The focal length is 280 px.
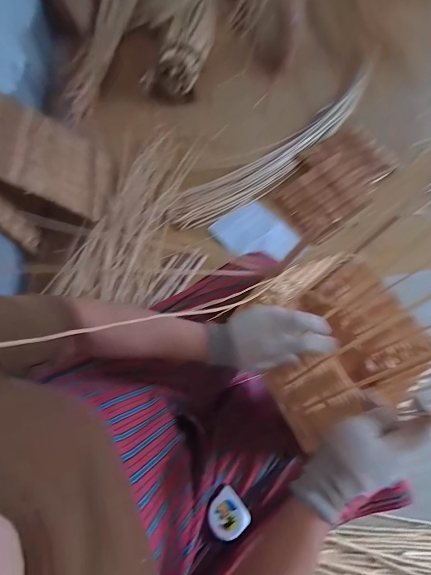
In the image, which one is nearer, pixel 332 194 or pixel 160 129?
pixel 332 194

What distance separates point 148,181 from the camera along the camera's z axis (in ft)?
3.563

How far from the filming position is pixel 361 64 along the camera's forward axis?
148.2cm

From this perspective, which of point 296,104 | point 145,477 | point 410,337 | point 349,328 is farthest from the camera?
point 296,104

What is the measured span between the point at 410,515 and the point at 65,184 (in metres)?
1.353

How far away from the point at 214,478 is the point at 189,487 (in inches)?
1.79

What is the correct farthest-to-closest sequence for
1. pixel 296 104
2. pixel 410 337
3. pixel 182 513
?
pixel 296 104 > pixel 410 337 > pixel 182 513

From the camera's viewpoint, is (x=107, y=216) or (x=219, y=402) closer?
(x=219, y=402)

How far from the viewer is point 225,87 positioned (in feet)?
4.213

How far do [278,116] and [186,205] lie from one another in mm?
749

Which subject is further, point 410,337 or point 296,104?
point 296,104

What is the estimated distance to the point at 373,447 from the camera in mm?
307

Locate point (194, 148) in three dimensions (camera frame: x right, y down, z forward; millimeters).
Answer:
(-84, -547, 1114)

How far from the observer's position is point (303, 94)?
137.6 cm

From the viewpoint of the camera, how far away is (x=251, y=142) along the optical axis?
4.649 ft

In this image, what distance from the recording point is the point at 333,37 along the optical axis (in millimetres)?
1461

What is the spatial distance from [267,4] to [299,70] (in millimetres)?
517

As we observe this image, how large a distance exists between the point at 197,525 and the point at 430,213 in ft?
4.092

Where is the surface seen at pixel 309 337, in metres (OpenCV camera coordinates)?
(0.124, 0.067, 0.375)

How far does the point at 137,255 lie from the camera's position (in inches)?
38.34

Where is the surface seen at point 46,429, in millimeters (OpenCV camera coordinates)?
(-122, 103, 205)

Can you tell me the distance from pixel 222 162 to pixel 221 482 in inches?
41.79

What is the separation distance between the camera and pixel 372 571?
0.644m
